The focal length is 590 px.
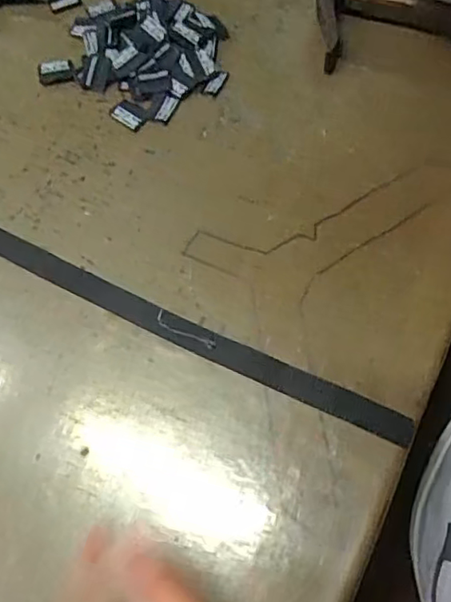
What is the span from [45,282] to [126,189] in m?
0.081

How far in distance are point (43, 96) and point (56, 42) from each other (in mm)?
52

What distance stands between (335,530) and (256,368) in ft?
0.312

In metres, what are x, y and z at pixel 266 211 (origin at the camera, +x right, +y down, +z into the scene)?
(0.027, -0.057, 0.377)

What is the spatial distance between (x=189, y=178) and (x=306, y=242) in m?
0.091

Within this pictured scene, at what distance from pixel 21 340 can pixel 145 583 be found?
173 millimetres

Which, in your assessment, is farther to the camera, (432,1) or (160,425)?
(432,1)

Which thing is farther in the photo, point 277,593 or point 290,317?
point 290,317

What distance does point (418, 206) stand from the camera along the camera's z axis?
369 millimetres

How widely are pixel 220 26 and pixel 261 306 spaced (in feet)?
0.736

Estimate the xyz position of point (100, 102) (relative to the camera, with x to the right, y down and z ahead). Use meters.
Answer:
(-0.088, -0.141, 0.424)

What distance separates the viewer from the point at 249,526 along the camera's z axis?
0.986 feet

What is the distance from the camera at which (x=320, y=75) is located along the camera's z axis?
417mm

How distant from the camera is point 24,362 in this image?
35.3 centimetres

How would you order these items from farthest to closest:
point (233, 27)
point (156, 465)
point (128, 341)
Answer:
point (233, 27)
point (128, 341)
point (156, 465)

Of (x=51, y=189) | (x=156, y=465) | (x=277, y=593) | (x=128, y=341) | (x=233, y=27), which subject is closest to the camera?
(x=277, y=593)

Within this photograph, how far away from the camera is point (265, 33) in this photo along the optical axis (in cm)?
43.9

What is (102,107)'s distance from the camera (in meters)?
0.422

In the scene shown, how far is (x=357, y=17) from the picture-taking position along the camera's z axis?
0.431 m

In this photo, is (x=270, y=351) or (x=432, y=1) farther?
(x=432, y=1)

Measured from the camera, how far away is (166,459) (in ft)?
1.047

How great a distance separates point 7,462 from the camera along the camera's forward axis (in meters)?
0.329

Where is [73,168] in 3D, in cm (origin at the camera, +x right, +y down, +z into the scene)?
(-10.2, -8.9, 40.5)
